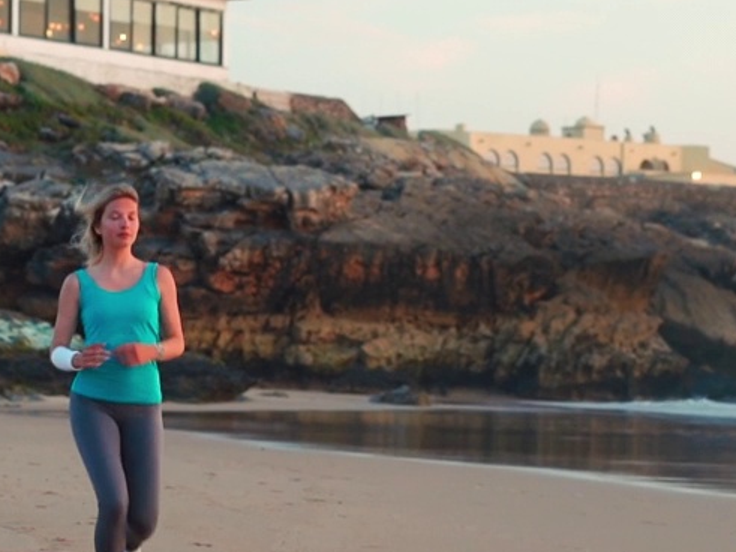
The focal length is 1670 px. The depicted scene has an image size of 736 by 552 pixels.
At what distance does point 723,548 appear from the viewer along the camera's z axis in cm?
911

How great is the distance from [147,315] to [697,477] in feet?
31.2

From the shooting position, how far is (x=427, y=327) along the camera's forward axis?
103 feet

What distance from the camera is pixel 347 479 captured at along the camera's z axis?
13.0 meters

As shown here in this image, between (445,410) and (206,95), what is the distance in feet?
66.1

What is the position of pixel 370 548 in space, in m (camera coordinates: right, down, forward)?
(0.02, 1.41, 8.58)

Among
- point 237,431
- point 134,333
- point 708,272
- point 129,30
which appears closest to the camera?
point 134,333

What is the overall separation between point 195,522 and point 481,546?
1.66 metres

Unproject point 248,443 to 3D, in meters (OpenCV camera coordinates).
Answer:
(-1.24, 1.73, 17.21)

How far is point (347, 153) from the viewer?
1546 inches

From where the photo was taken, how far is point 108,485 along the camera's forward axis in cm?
588

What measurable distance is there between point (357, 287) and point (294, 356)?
178 centimetres

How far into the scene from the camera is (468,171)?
43.7m

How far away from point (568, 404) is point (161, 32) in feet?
76.7

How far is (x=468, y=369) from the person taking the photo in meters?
31.1

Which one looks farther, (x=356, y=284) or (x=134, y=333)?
(x=356, y=284)

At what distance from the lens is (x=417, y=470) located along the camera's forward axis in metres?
14.2

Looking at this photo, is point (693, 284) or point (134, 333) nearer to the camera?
point (134, 333)

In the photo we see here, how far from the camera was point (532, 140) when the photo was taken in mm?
76461

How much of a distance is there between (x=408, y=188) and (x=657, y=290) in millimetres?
5693

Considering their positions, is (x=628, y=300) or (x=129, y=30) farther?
(x=129, y=30)

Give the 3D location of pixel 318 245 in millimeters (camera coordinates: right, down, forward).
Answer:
(-911, -560, 30694)

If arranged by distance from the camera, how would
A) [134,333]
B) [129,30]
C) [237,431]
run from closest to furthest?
1. [134,333]
2. [237,431]
3. [129,30]
